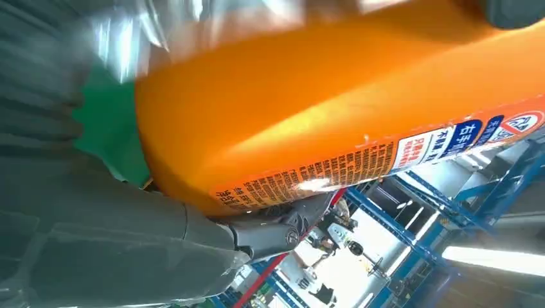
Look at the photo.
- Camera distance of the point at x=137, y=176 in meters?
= 0.397
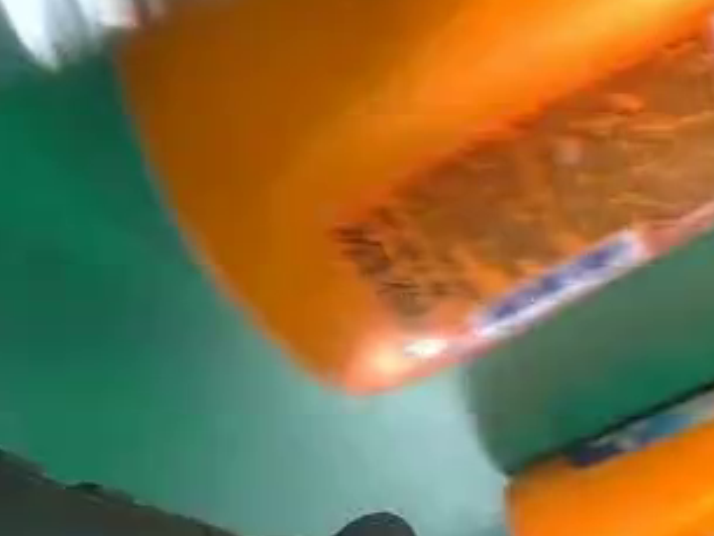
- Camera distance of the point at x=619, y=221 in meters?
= 0.160
